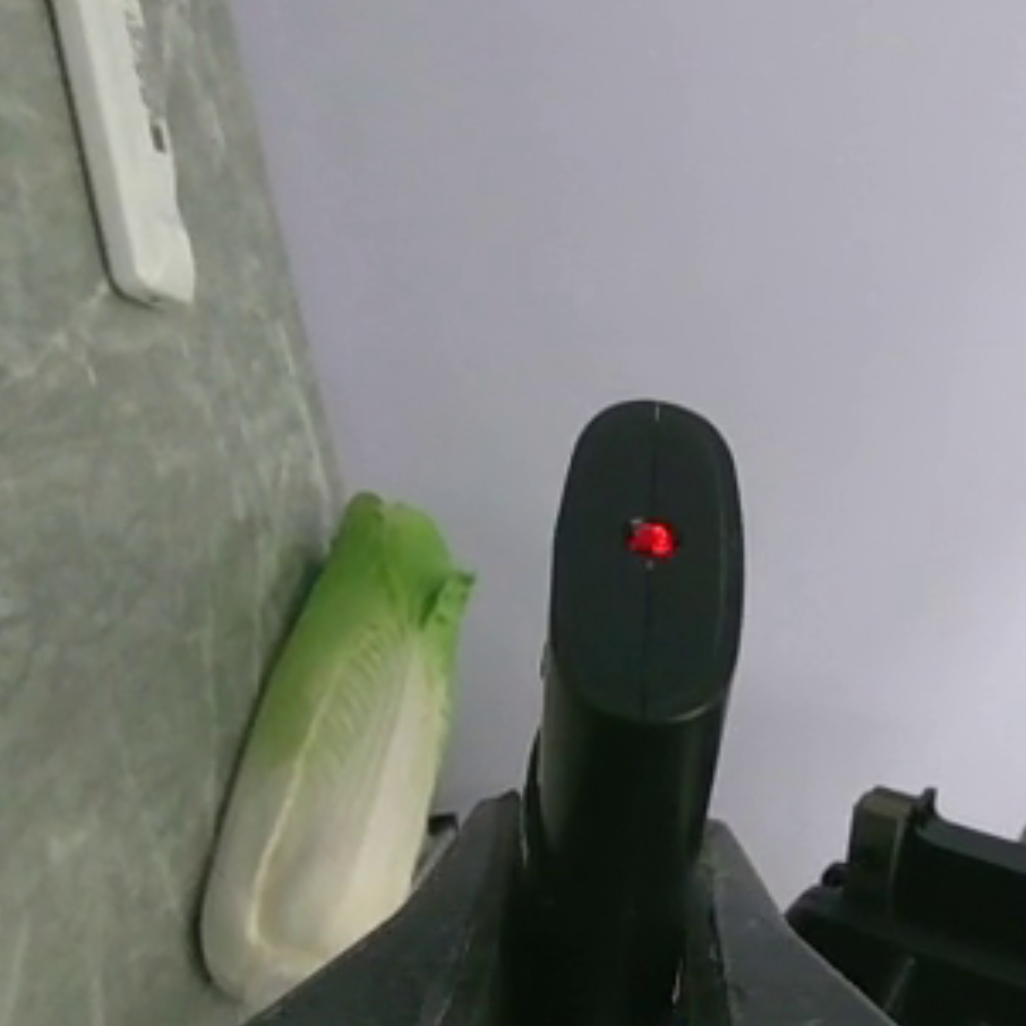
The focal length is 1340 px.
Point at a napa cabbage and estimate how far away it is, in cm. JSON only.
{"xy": [327, 759], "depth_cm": 53.3}
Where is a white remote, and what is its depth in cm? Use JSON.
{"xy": [124, 76], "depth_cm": 51.9}
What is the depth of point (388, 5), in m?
0.737
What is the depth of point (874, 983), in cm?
22.5
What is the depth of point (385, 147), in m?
0.754
